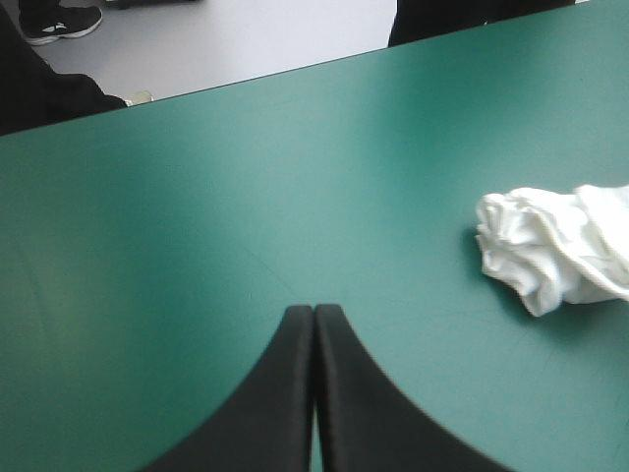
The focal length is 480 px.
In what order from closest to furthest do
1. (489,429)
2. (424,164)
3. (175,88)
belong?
1. (489,429)
2. (424,164)
3. (175,88)

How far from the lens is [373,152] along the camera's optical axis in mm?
585

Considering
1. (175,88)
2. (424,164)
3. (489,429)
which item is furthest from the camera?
(175,88)

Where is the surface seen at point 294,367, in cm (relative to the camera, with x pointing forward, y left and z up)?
(8.7, 0.3, -2.8)

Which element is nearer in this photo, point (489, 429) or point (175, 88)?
point (489, 429)

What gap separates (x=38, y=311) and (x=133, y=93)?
1320 mm

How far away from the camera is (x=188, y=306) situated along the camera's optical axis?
0.49 metres

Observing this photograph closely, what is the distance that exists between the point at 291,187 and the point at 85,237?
23.0 centimetres

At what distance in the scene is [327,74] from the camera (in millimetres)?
649

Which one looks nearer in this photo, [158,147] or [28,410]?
[28,410]

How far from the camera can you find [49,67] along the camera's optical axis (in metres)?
1.60

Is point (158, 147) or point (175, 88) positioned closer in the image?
point (158, 147)

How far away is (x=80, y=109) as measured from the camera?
151.2 centimetres

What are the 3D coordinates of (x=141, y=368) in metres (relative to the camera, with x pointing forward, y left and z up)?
(0.461, 0.160, -0.148)

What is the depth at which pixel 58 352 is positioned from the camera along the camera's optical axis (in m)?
0.47

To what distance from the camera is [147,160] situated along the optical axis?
1.906ft

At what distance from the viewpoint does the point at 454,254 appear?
0.52m

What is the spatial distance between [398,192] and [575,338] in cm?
22.7

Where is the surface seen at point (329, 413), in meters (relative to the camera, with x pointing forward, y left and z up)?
(0.075, -0.003, -0.031)

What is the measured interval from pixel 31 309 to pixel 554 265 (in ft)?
1.67

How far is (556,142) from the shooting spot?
590mm

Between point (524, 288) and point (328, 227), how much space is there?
20.5cm
